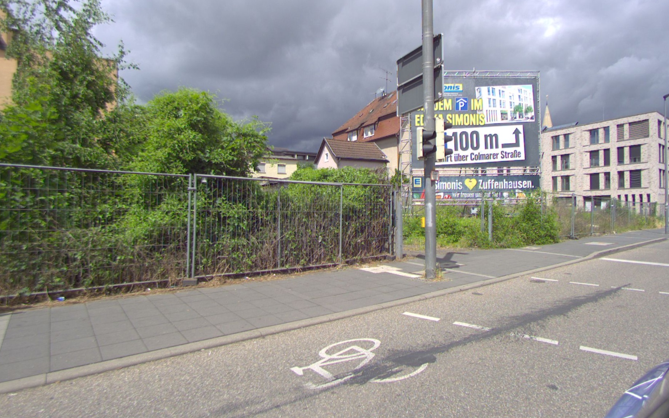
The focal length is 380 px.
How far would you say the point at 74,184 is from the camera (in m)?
7.62

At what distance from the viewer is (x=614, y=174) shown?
55.6 meters

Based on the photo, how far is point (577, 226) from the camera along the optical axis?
706 inches

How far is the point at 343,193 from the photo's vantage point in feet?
32.8

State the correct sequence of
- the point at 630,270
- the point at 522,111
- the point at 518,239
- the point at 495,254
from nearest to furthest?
1. the point at 630,270
2. the point at 495,254
3. the point at 518,239
4. the point at 522,111

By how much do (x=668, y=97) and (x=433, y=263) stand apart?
23165 mm

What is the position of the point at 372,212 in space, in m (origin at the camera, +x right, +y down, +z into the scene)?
(0.97, 0.09, 9.85)

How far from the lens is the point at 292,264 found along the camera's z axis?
8.19 metres

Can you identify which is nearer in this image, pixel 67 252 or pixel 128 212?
pixel 67 252

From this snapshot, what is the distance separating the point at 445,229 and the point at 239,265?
9401 millimetres

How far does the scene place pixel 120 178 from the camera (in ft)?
24.4

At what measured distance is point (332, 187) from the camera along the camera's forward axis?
10435mm

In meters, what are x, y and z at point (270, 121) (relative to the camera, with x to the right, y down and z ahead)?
(-1.31, -1.72, 7.69)

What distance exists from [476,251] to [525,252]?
1437 mm

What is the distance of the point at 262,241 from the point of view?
8.10m

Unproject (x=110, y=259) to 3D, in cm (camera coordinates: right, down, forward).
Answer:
(-373, 80, 629)

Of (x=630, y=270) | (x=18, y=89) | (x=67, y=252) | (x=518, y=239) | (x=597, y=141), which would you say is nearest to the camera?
(x=67, y=252)

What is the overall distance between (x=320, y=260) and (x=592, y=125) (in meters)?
65.2

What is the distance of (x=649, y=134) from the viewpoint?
170ft

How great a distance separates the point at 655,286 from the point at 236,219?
819 cm

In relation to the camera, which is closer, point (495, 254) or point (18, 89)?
point (18, 89)

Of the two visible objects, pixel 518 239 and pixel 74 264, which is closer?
pixel 74 264

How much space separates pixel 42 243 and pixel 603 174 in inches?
2693
